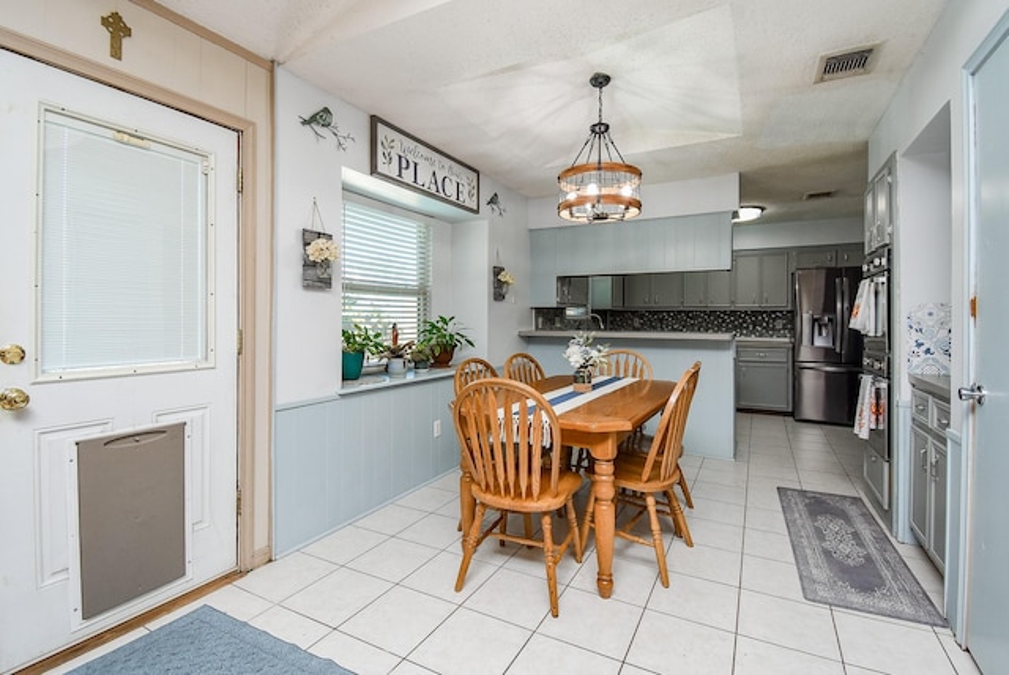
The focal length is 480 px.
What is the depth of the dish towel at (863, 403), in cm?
288.6
